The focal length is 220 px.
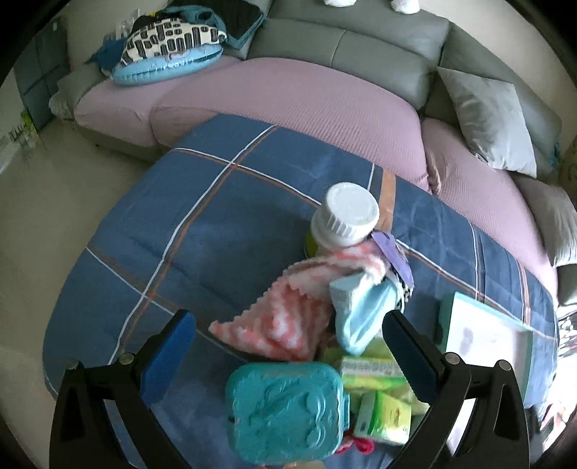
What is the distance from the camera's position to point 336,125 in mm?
406

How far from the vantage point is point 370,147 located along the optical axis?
1.282 feet

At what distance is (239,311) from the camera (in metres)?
0.218

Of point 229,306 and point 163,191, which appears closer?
point 229,306

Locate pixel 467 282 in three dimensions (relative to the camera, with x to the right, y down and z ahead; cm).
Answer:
(28.5, 5.4, 26.0)

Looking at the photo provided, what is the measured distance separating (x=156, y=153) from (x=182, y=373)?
2.317 feet

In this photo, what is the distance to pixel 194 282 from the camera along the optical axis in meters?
0.224

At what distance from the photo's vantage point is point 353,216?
175 millimetres

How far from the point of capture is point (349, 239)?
0.611ft

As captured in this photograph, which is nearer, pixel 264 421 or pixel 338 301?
pixel 264 421

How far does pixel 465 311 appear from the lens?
23.4cm

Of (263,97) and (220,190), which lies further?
(263,97)

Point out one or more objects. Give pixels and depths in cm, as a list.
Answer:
- blue checked quilt (188, 231): 24.3 cm
- white-capped bottle (346, 217): 17.3 cm
- light blue face mask (361, 318): 16.0 cm
- pink-and-white striped cloth (285, 318): 17.3 cm
- teal embossed case (285, 411): 11.4 cm

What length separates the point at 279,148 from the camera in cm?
33.3

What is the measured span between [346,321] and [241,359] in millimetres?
116

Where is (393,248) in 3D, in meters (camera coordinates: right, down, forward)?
(0.099, 0.001, 0.189)

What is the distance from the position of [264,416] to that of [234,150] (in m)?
0.337

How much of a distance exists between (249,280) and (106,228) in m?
0.220
